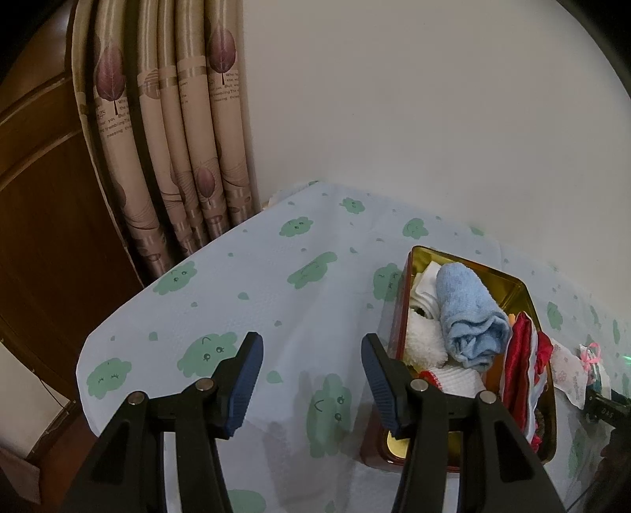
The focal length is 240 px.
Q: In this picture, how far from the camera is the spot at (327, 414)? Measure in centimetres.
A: 17.5 centimetres.
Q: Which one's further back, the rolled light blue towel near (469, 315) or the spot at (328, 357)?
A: It's the spot at (328, 357).
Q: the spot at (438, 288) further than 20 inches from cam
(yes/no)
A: No.
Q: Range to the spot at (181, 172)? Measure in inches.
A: The depth is 20.5 inches.
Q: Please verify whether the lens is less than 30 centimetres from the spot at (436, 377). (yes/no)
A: Yes.
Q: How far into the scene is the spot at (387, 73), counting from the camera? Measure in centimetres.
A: 33.5 centimetres from the camera.
